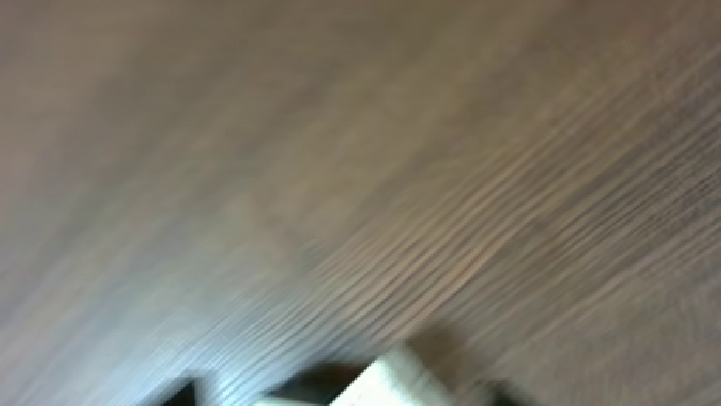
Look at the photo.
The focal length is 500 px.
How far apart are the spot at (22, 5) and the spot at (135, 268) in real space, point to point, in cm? A straight line from the spot at (22, 5) to the spot at (135, 268) would be 18.1 cm long.
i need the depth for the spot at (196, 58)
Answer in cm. The depth of the spot at (196, 58) is 24.6 cm.
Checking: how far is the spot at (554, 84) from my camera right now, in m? The camera is separated from the spot at (554, 84) by 0.187 m.
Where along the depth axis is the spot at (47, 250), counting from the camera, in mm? Relative to the camera, the spot at (47, 250) sits at a depth of 274 mm.
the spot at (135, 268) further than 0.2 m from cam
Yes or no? Yes
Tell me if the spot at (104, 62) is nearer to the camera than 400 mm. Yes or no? Yes
